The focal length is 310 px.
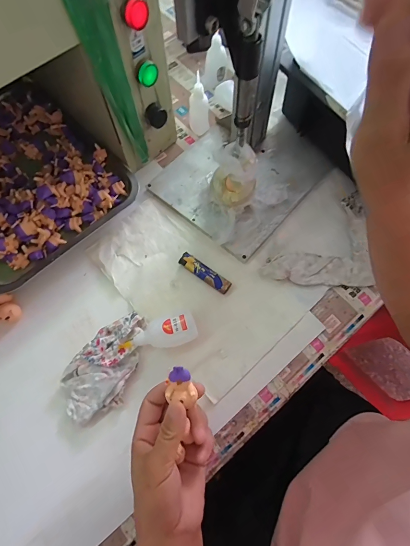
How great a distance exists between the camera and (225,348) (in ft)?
1.329

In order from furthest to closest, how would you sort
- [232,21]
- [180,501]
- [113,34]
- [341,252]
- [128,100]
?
[341,252]
[128,100]
[113,34]
[180,501]
[232,21]

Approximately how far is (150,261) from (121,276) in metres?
0.046

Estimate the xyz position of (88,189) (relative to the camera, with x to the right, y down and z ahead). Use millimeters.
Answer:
(-171, -122, 452)

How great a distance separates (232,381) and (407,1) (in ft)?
1.186

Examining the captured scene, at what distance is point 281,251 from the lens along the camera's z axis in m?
0.447

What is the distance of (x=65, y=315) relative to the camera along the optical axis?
1.403 ft

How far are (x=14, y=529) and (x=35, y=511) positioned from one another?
0.073 feet

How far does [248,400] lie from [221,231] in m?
0.230

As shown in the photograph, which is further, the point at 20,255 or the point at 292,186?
the point at 292,186

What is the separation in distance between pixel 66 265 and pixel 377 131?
41.7 cm

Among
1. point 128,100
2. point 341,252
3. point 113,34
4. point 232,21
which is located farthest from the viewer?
point 341,252

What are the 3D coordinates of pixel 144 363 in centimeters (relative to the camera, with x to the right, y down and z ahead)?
(-7.7, 11.6, 39.5)

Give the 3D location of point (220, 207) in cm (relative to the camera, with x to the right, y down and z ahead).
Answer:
(2.3, -9.5, 45.2)

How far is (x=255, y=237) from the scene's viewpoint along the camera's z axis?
0.453 metres

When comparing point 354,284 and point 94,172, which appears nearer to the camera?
point 354,284

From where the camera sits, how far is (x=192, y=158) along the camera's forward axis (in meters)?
0.506

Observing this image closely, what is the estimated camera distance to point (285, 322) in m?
0.416

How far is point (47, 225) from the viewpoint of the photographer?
44.1 cm

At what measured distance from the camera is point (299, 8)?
0.364m

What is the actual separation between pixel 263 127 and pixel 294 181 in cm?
10.2

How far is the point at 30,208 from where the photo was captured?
1.446 ft

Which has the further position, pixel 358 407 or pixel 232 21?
pixel 358 407
